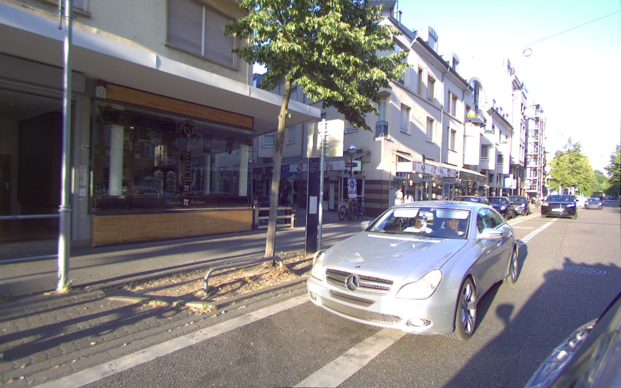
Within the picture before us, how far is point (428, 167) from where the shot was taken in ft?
60.8

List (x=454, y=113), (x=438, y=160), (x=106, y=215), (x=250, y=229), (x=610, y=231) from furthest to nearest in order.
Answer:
1. (x=454, y=113)
2. (x=438, y=160)
3. (x=610, y=231)
4. (x=250, y=229)
5. (x=106, y=215)

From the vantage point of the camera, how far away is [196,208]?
8.94m

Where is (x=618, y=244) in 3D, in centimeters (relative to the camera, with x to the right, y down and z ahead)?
(912, 153, 937)

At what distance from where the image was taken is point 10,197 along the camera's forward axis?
1049 cm

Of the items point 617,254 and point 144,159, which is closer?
point 617,254

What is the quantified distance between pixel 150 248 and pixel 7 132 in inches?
289

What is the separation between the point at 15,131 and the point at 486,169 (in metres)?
37.2

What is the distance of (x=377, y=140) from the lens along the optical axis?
17.7 m

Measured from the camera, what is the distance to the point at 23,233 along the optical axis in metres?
7.58

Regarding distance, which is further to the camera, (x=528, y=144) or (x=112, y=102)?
(x=528, y=144)

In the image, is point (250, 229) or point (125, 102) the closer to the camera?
point (125, 102)

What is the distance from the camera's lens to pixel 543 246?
915cm

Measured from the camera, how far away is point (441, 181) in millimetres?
23674

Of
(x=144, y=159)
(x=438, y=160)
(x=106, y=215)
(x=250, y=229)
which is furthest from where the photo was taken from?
(x=438, y=160)

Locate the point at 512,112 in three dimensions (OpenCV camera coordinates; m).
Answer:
(28.60, -10.41, 44.59)

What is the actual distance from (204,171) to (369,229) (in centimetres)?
1072

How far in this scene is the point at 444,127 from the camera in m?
24.0

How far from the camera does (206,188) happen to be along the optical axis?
14062 millimetres

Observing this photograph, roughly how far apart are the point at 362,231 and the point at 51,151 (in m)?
8.70

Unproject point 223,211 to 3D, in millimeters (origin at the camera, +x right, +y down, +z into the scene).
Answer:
(-2498, 626, 9720)

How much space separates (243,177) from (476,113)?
84.2ft

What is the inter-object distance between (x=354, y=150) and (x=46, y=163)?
1169 cm
